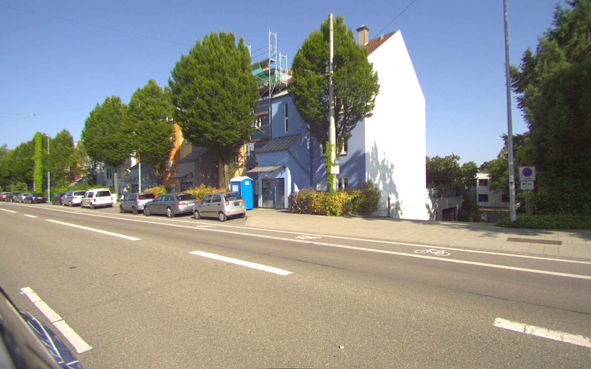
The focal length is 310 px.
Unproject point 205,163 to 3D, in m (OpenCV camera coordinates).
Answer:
(-7.89, -1.78, 28.37)

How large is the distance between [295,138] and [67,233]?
14.0 m

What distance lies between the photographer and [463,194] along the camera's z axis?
1518 inches

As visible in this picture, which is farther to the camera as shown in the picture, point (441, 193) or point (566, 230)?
point (441, 193)

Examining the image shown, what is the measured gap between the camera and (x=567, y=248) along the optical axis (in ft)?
25.2

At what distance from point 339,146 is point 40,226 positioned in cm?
1500

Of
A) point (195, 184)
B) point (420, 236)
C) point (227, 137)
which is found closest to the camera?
point (420, 236)

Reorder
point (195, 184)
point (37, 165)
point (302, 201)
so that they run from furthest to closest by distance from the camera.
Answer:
1. point (37, 165)
2. point (195, 184)
3. point (302, 201)

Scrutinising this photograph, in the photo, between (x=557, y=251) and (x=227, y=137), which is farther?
(x=227, y=137)

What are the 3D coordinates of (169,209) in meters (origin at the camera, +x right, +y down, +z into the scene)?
(-7.60, 1.58, 19.21)

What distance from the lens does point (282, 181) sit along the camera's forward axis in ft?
76.5

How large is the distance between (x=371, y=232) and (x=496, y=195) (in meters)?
62.0

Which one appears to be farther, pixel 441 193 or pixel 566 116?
pixel 441 193

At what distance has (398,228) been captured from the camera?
12005 millimetres

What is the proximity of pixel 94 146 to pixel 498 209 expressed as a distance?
67068 mm

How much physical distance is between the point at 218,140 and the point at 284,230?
39.5 ft

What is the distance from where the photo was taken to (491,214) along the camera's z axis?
157 feet

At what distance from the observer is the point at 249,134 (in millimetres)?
23933

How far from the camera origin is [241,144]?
89.3 feet

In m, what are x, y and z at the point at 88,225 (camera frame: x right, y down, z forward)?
(-8.90, 1.81, 13.48)

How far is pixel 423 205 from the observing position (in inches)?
1073

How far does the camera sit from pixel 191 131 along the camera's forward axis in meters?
22.5

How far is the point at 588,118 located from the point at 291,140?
1469 centimetres
